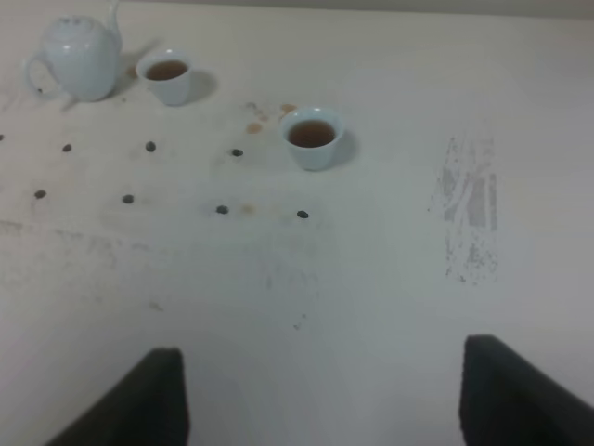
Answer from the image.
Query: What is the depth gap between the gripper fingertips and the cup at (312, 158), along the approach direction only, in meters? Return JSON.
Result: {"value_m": 0.388}
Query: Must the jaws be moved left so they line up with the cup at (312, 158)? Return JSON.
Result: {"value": false}
